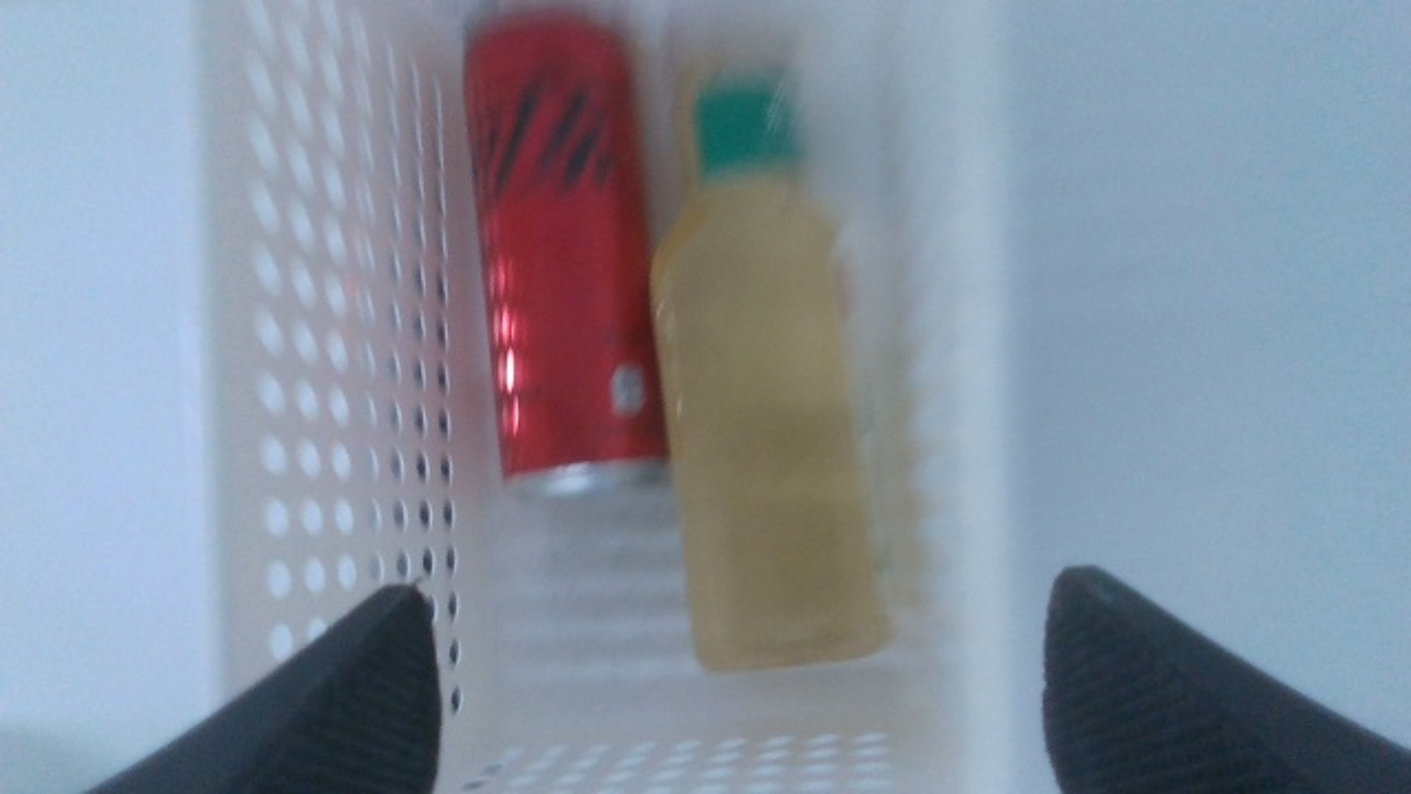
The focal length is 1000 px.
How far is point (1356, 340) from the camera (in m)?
0.336
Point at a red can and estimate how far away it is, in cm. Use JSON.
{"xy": [561, 263], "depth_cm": 28.7}
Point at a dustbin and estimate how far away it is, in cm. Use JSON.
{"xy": [331, 331], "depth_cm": 27.9}
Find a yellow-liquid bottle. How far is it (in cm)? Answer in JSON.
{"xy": [768, 442], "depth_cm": 27.3}
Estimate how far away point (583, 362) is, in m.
0.284
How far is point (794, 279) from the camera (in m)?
0.276
